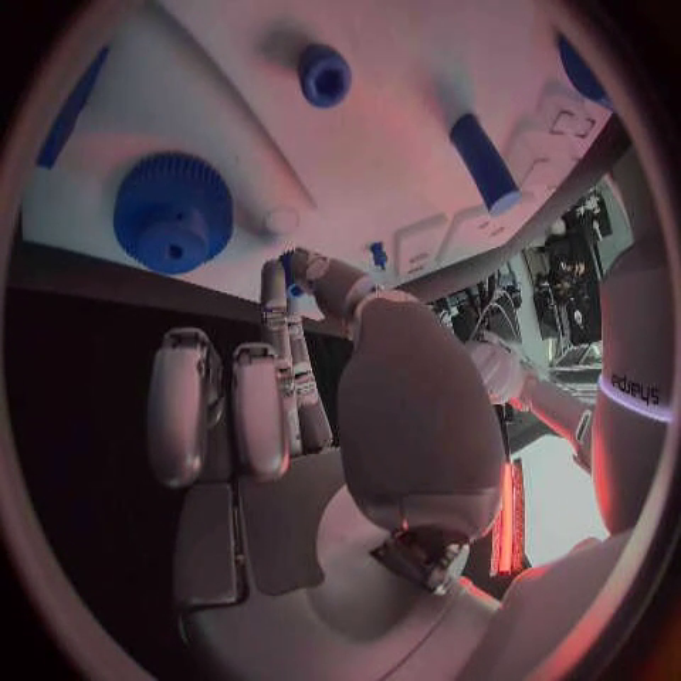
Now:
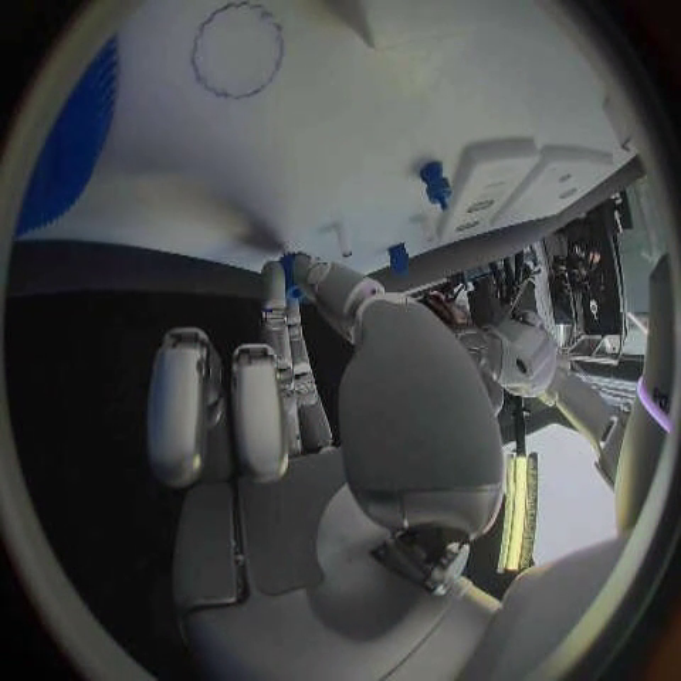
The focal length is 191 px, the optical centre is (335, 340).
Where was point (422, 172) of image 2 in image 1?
[370, 247]
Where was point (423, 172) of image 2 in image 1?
[371, 247]
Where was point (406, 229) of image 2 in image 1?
[370, 276]
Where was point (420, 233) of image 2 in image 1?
[382, 277]
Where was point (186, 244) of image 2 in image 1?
[233, 289]
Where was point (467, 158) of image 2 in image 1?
[397, 235]
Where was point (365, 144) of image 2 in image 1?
[334, 242]
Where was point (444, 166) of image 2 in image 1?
[384, 241]
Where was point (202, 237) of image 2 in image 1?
[243, 286]
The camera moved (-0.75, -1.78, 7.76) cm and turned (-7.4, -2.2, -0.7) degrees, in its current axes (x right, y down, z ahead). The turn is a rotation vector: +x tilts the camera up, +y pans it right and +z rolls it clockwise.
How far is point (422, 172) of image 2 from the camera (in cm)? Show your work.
Same point in image 1: (370, 247)
Lens distortion: too large to triangulate
Depth by eye ≈ 8.5 cm
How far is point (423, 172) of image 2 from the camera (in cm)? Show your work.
Same point in image 1: (371, 247)
Lens distortion: too large to triangulate
Depth by eye ≈ 8.4 cm
